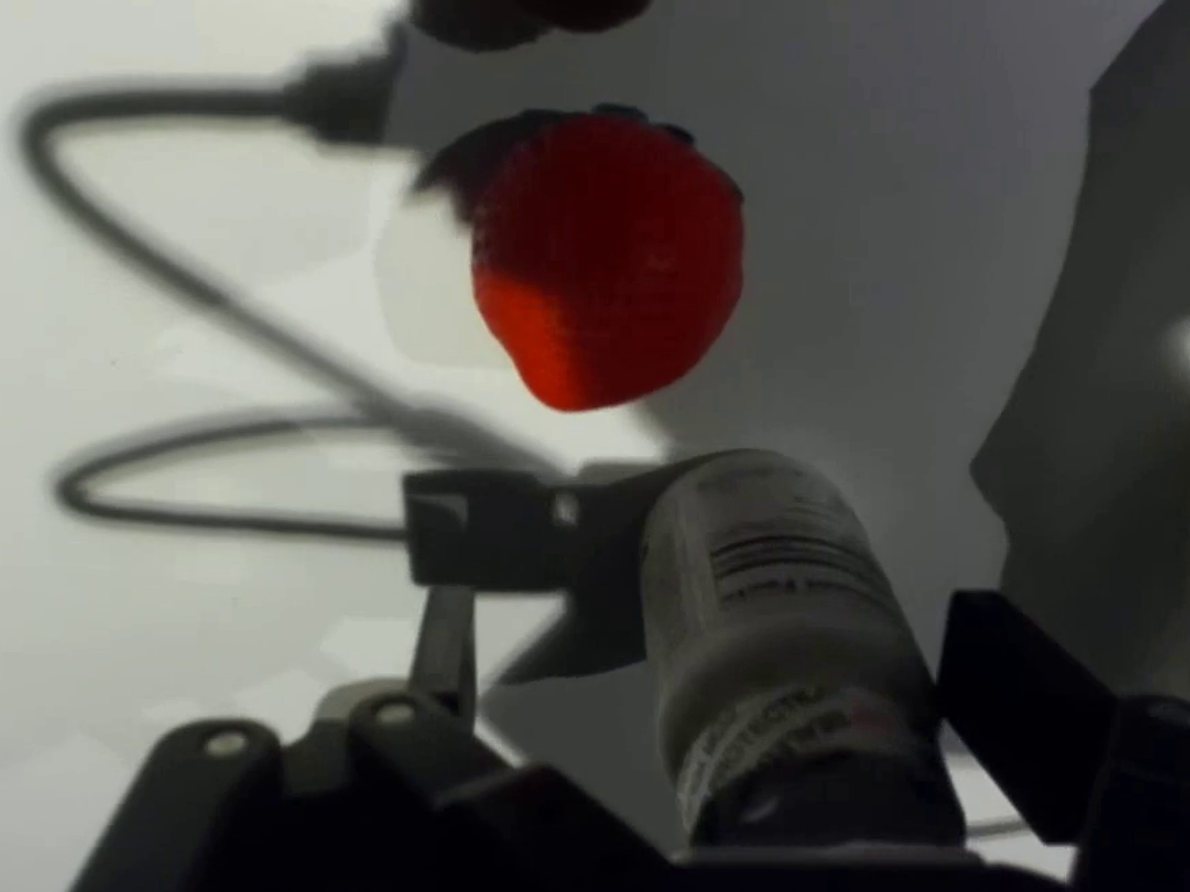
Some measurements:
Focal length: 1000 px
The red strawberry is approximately 0.04 meters in width.
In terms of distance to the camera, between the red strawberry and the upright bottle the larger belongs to the upright bottle.
